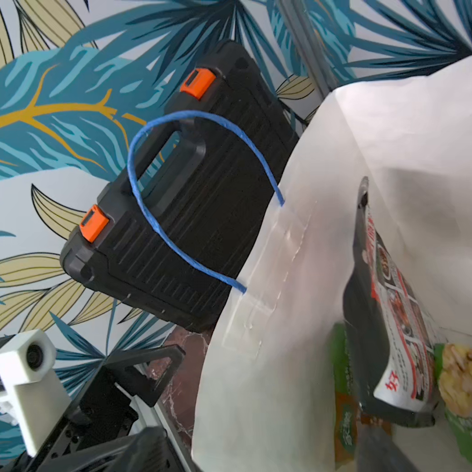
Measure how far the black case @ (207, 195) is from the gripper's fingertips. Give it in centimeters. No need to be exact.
Estimated at 40 centimeters.
